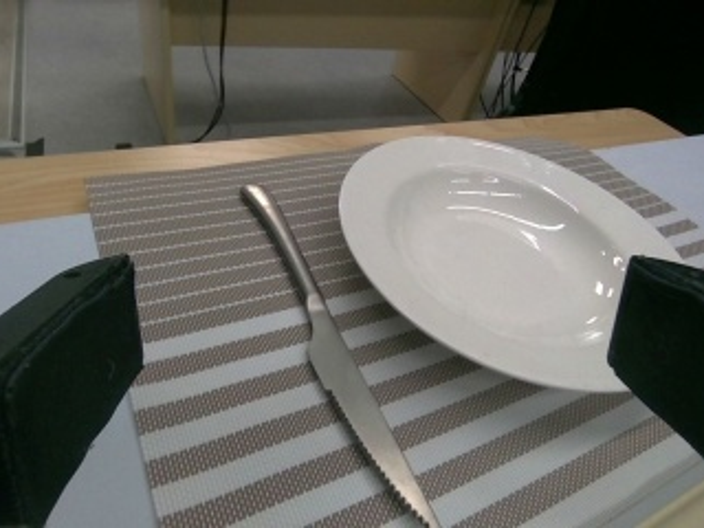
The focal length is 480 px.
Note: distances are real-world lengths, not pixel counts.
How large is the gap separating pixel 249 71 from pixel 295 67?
0.24 meters

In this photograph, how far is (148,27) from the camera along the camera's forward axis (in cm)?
147.7

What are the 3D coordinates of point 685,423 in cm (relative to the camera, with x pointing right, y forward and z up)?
(5.5, 8.1, -2.6)

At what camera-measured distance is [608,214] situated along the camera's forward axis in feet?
1.10

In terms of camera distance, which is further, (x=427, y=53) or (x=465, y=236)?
(x=427, y=53)

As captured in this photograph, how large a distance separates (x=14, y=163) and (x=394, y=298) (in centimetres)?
29.2

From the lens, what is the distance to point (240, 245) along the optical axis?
0.28m

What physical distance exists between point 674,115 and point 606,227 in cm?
114.0

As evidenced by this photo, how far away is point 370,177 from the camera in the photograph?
0.998 feet

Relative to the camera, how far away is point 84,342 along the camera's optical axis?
0.226 feet

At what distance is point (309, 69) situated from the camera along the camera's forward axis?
2266 mm

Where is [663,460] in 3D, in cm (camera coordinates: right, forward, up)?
(14.9, 23.7, -9.5)

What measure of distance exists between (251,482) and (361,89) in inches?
86.74

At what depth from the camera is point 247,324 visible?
0.801ft

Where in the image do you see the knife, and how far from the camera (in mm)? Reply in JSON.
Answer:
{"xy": [326, 348], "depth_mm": 239}

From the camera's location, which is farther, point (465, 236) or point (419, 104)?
point (419, 104)

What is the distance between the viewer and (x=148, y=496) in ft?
0.58

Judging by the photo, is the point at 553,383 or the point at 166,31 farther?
the point at 166,31
